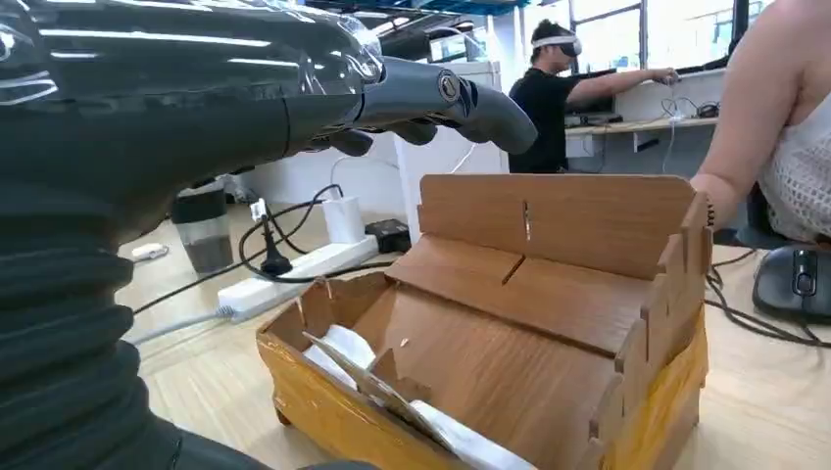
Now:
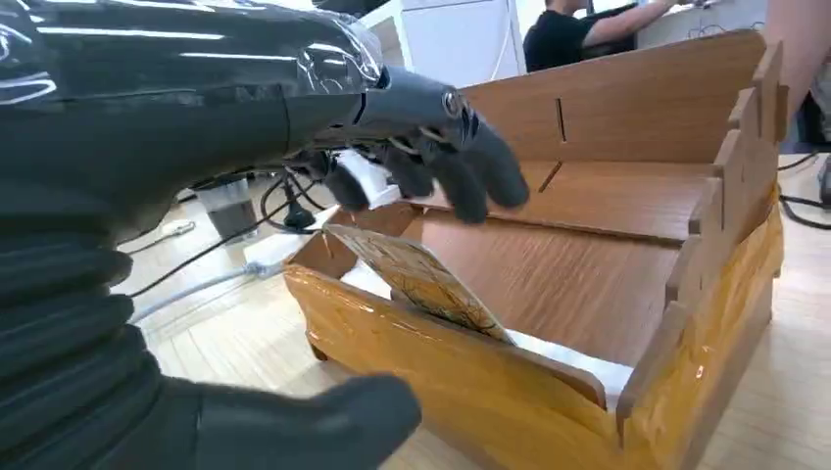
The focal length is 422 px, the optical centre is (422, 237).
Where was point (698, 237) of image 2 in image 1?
[620, 376]
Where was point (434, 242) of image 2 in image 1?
[404, 317]
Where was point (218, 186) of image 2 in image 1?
[198, 220]
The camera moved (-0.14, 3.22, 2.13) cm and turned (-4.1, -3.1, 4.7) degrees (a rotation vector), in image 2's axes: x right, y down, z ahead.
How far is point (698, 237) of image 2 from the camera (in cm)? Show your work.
Same point in image 1: (620, 376)
Lens distortion: small
Corrected for the turn = (620, 376) rotated by (4.1, 3.1, -4.7) degrees = (654, 329)
Shift in y = 329 - 237 = 92 px
Pixels from centre = 329 - 237 = 92 px
Depth = (focal length · move down - pixels from centre · move ahead) / shift = (422 · 3.22 - 92 · 2.13) / 92 = (1358.84 - 195.96) / 92 = 1162.88 / 92 = 12.6 cm
